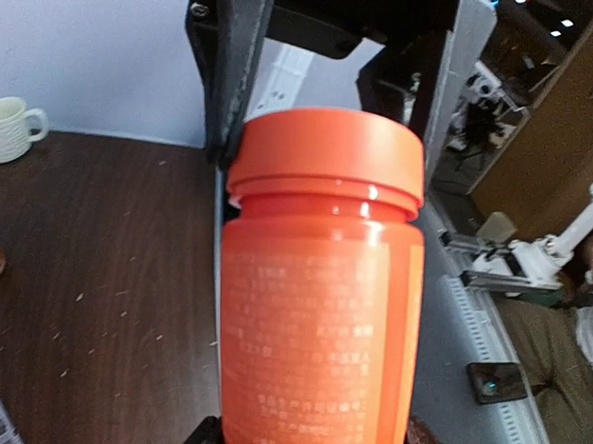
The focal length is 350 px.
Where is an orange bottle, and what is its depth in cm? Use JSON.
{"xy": [322, 267], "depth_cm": 6.3}
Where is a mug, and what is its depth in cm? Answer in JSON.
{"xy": [15, 139], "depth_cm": 42.6}
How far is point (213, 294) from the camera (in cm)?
45.8
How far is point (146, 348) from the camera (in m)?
0.372
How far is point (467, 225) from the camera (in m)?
2.549
